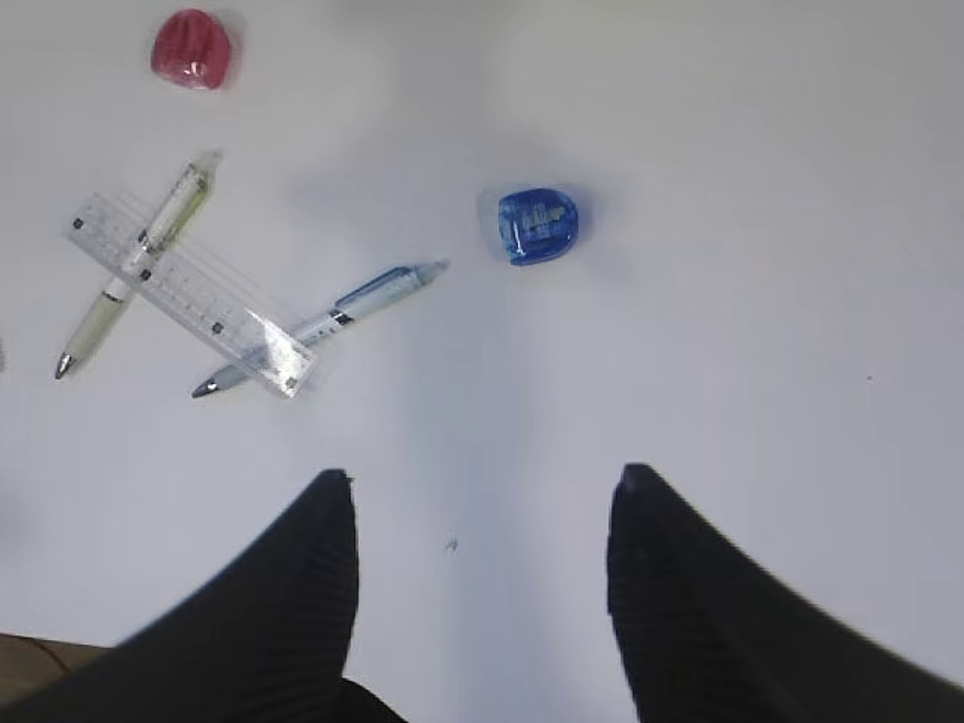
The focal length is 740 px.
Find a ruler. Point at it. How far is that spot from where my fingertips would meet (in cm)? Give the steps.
Where the fingertips would meet: pixel (477, 488), depth ~ 12.1 cm
Ruler: pixel (106, 229), depth ~ 41.6 cm
Ahead = object depth - fingertip depth = 41.6 - 12.1 = 29.5 cm
Right of the fingertips ~ -21.0 cm
Down from the fingertips ~ -8.3 cm
Distance = sqrt(ahead**2 + right**2 + down**2) = sqrt(29.5**2 + (-21.0)**2 + (-8.3)**2) = 37.2 cm
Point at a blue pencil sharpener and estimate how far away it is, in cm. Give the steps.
Position in the image: (536, 217)
Edges: (500, 234), (577, 215)
Apparent size = sqrt((577 - 500)**2 + (234 - 215)**2) = 79 px
Actual size ~ 4.0 cm
Depth = focal length * actual size / apparent size = 740 * 4.0 / 79 = 37.5 cm
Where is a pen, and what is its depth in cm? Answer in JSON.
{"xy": [399, 282], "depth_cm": 38.6}
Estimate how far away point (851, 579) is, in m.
0.359
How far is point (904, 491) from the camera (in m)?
0.358
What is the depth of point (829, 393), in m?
0.365
